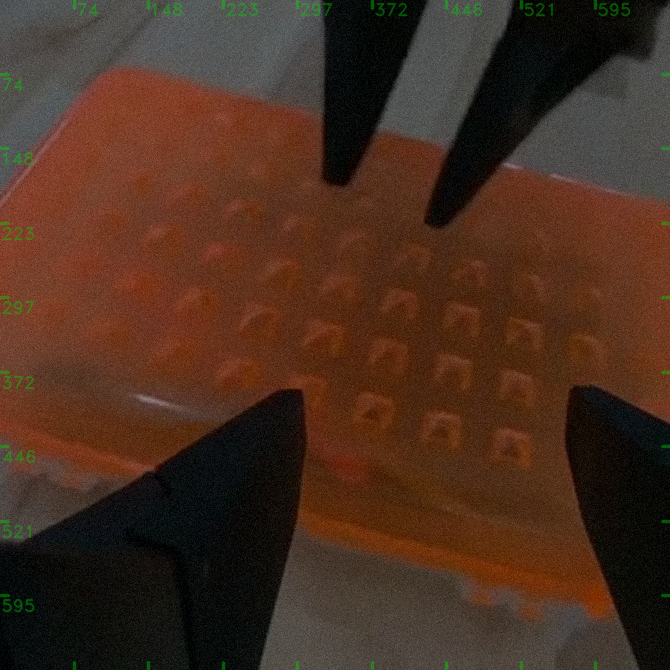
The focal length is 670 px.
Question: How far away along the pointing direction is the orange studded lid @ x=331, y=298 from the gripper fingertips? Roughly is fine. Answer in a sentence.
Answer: Along where the gripper points, the separation between its tips and the orange studded lid @ x=331, y=298 is 0.08 meters.

